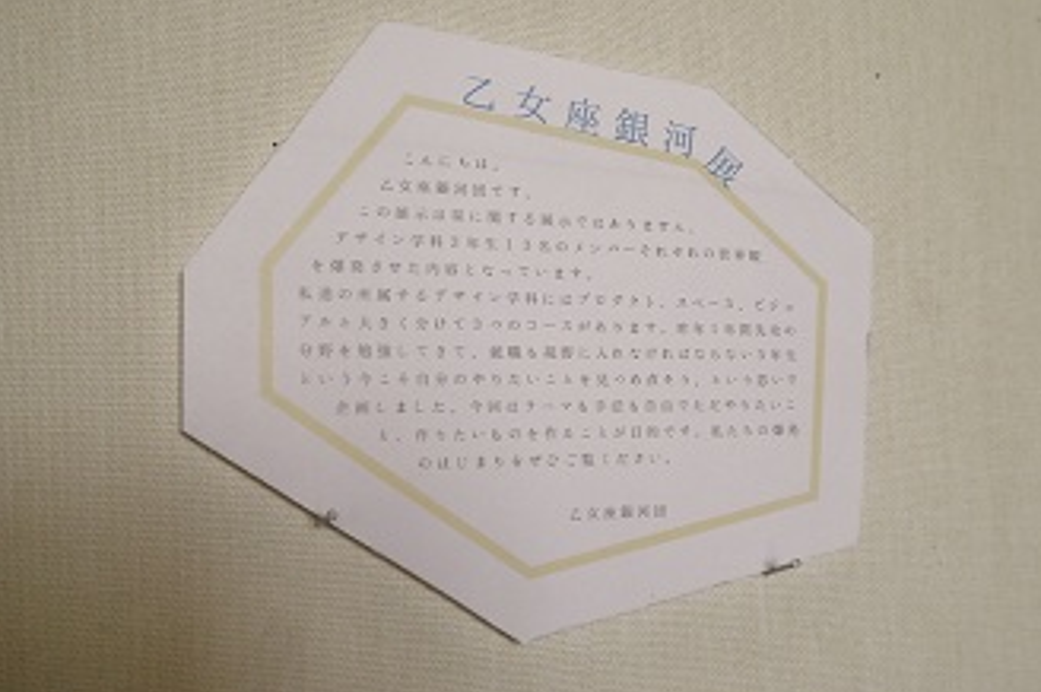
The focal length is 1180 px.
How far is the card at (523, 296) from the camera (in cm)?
42.7
